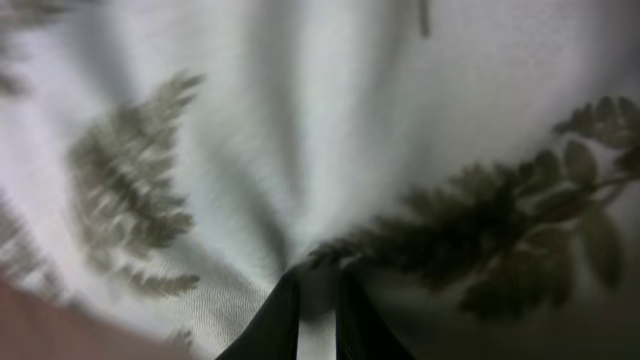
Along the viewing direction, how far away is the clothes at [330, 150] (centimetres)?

8 cm

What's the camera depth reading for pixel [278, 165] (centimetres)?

9 cm

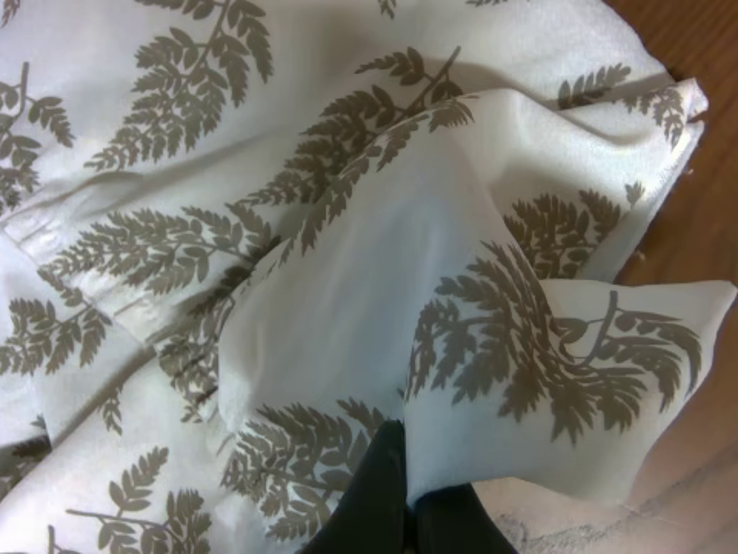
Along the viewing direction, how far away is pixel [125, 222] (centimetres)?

21 cm

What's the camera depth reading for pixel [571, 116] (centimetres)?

18 cm

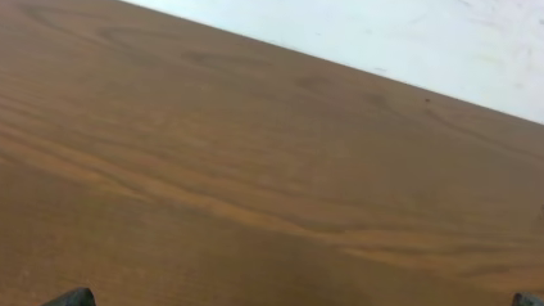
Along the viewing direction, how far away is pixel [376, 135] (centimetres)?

45 cm

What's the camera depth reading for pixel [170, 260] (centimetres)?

27 cm

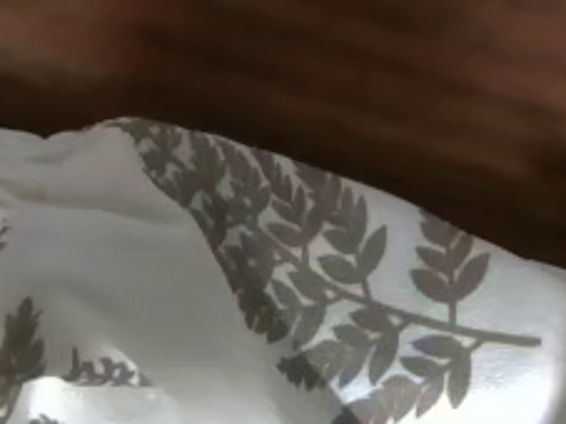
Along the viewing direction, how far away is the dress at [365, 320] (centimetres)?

15 cm

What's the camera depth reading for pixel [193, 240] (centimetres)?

15 cm

